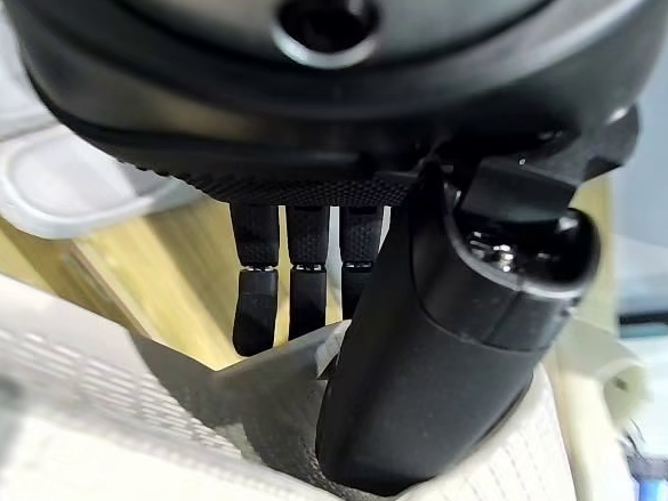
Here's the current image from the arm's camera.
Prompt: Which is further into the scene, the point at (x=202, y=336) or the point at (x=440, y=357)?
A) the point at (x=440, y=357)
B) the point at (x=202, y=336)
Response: B

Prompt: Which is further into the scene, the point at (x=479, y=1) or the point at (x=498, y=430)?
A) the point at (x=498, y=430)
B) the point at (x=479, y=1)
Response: A

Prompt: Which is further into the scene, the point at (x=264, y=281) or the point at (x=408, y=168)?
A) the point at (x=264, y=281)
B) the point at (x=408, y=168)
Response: A

